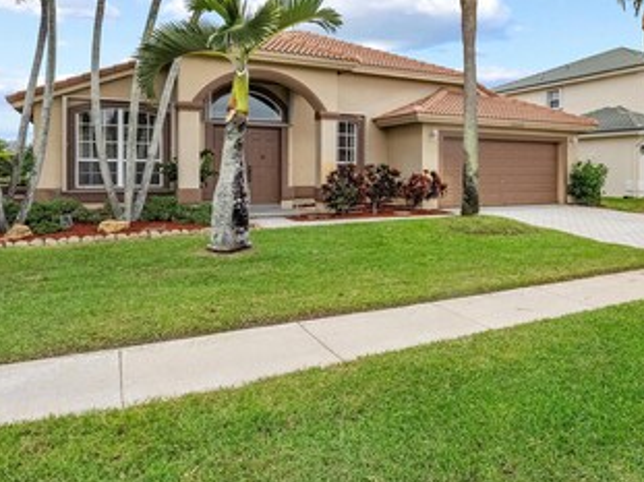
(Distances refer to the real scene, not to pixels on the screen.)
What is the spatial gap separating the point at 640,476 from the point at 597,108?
2865cm

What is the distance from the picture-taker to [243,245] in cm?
979

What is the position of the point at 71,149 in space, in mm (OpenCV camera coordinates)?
(-6161, -2383, 15919)

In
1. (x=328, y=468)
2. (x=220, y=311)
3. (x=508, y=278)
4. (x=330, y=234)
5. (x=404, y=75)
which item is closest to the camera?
(x=328, y=468)

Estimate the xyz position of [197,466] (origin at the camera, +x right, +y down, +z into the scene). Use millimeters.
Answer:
(-607, 1143, 3348)

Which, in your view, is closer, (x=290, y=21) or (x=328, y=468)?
(x=328, y=468)

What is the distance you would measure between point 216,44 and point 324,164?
7633 millimetres

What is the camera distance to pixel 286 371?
4.74m

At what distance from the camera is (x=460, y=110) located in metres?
16.9

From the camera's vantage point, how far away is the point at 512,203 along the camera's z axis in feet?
62.3

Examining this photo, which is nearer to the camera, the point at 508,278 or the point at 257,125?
the point at 508,278

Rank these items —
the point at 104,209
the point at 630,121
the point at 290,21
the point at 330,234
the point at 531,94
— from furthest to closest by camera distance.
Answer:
the point at 531,94 → the point at 630,121 → the point at 104,209 → the point at 330,234 → the point at 290,21

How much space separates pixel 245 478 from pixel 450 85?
58.7 ft

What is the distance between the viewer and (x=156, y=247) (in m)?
10.4

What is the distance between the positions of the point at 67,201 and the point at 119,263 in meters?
6.11

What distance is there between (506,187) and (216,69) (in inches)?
385

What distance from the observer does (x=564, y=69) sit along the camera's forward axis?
102 ft

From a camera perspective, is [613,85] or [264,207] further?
[613,85]

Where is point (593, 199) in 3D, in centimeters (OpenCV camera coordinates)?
(926, -139, 1895)

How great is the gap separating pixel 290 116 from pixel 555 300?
39.1 feet

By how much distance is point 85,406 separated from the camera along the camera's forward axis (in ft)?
14.1

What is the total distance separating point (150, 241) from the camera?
1124 cm

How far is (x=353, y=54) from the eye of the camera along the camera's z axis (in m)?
18.1
